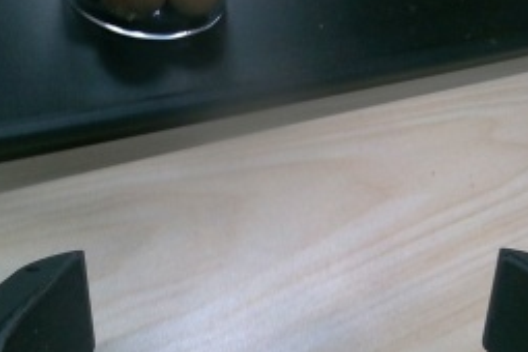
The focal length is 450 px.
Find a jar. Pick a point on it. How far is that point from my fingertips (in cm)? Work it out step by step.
Where the fingertips would meet: pixel (285, 266), depth ≈ 11.2 cm
Jar: pixel (141, 15), depth ≈ 15.8 cm
Forward = object depth - fingertip depth = 15.8 - 11.2 = 4.6 cm
Right of the fingertips ≈ -4.6 cm
Down from the fingertips ≈ -8.6 cm
Total distance = √(forward² + right² + down²) = √(4.6² + (-4.6)² + (-8.6)²) = 10.8 cm
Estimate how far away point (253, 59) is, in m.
0.171
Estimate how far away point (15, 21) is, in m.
0.158
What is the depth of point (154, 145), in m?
0.151
